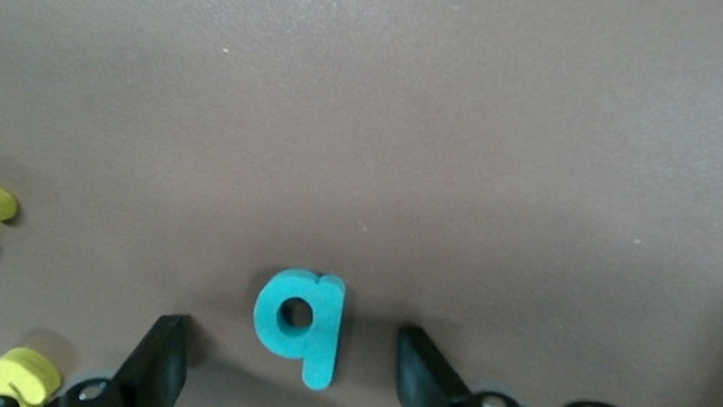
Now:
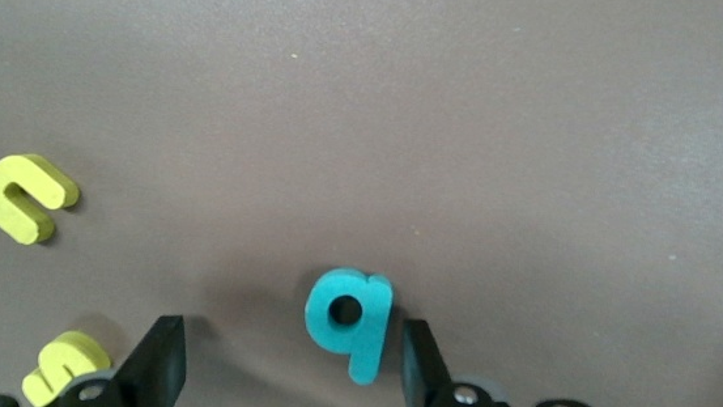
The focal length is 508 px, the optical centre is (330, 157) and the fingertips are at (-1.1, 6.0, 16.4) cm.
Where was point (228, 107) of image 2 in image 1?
[161, 108]
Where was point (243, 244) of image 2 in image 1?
[187, 249]
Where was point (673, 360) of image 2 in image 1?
[644, 350]
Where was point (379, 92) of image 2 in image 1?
[317, 83]
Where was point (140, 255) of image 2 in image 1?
[83, 266]
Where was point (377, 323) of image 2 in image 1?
[329, 326]
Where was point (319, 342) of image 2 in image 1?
[270, 347]
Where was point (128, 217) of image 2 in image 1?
[68, 228]
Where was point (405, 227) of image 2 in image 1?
[353, 223]
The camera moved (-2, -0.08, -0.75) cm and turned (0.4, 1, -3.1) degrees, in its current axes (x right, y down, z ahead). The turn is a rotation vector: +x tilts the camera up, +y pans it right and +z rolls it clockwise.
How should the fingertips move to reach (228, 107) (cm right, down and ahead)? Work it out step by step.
Match in image 1: (161, 108)
Lens distortion: small
With the camera's turn undone = (161, 108) rotated by (-0.4, -1, 3.1) degrees = (154, 102)
Disparity in x = 154 - 228 = -74 px
Pixels from centre = 154 - 330 = -176 px
Depth = (focal length * move right - pixels from centre * move ahead) / disparity = (508 * (-2) - (-176) * (-0.75)) / (-74) = (-1016 - 132) / (-74) = -1148 / (-74) = 15.5 cm
Right of the camera = (x - centre x) * depth / focal length = (228 - 330) * 15.5 / 508 = -3.1 cm
Down from the camera = (y - centre y) * depth / focal length = (107 - 157) * 15.5 / 508 = -1.5 cm
From the fingertips = (right, down, depth) - fingertips = (-3.1, -1.5, 15.5) - (-1.1, 6.0, 16.4) = (-2.0, -7.5, -0.9) cm
Would closing now pinch that exact spot? no
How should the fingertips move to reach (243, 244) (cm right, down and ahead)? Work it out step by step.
Match in image 1: (187, 249)
Lens distortion: small
With the camera's turn undone = (187, 249) rotated by (-0.4, -1, 3.1) degrees = (172, 245)
Disparity in x = 172 - 243 = -71 px
Pixels from centre = 172 - 330 = -158 px
Depth = (focal length * move right - pixels from centre * move ahead) / disparity = (508 * (-2) - (-158) * (-0.75)) / (-71) = (-1016 - 118.5) / (-71) = -1134.5 / (-71) = 16.0 cm
Right of the camera = (x - centre x) * depth / focal length = (243 - 330) * 16.0 / 508 = -2.7 cm
Down from the camera = (y - centre y) * depth / focal length = (244 - 157) * 16.0 / 508 = 2.7 cm
From the fingertips = (right, down, depth) - fingertips = (-2.7, 2.7, 16.0) - (-1.1, 6.0, 16.4) = (-1.6, -3.3, -0.4) cm
Would closing now pinch that exact spot? no
